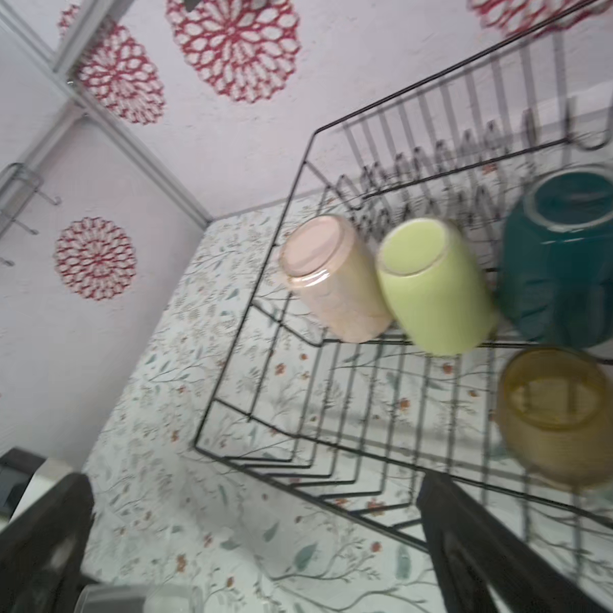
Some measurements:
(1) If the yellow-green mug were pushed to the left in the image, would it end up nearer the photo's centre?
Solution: yes
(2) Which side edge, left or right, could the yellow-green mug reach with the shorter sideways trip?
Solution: right
